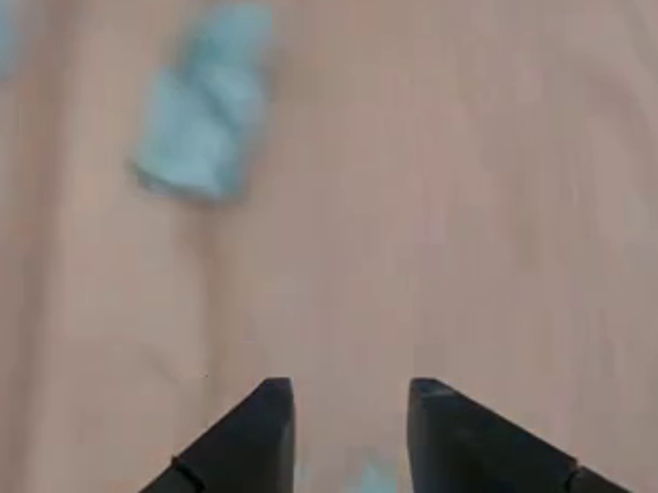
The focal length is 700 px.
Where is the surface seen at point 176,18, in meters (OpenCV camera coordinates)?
(-0.048, -0.071, 0.218)

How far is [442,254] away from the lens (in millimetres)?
179

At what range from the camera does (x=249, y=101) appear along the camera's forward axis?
19.8 cm

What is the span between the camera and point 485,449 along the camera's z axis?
0.079m

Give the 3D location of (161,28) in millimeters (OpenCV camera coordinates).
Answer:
(-53, -68, 217)

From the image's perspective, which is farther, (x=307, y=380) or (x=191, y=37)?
(x=191, y=37)

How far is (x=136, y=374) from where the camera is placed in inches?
6.80

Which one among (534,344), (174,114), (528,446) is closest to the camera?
(528,446)

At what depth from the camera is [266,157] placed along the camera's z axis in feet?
0.640

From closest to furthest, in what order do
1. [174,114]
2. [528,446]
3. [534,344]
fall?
[528,446]
[534,344]
[174,114]

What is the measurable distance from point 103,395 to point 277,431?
10.4 centimetres

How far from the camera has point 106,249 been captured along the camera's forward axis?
0.188 meters

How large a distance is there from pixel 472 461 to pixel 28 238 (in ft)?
0.507

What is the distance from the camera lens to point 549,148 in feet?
0.619

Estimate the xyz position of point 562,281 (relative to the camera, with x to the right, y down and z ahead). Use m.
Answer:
(0.057, 0.009, 0.174)

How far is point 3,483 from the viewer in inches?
6.46

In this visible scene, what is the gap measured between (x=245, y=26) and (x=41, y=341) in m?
0.109

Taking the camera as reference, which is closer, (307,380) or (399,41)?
(307,380)

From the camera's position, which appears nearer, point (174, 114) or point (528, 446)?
point (528, 446)

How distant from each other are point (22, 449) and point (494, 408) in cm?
11.7

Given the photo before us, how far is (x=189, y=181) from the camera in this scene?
19.0cm

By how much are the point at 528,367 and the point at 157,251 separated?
3.93 inches

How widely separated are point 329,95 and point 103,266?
0.080m
